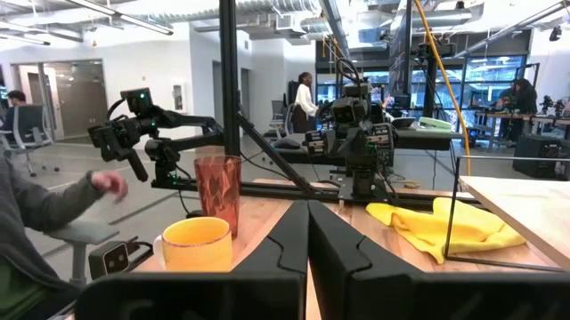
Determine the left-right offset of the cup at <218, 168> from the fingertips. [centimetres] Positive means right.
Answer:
-12.7
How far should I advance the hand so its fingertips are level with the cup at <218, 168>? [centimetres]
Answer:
38.9
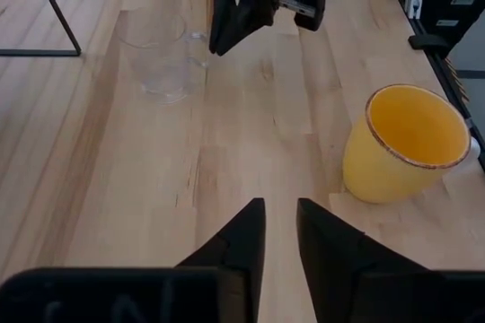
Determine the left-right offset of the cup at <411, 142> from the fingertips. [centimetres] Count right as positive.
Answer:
14.2
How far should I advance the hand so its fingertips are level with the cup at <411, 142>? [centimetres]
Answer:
18.4
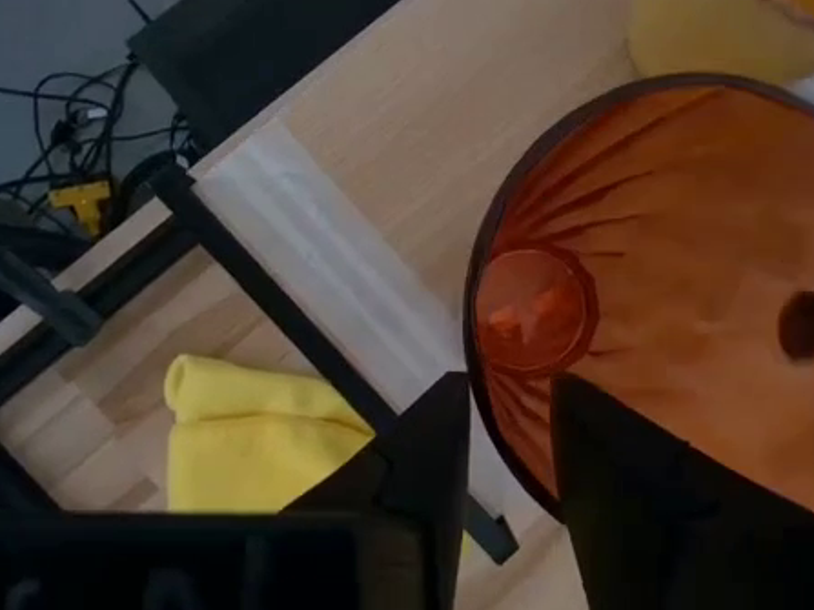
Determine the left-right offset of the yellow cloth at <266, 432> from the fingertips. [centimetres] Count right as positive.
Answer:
-13.5
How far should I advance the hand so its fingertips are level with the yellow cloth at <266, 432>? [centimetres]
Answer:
21.9
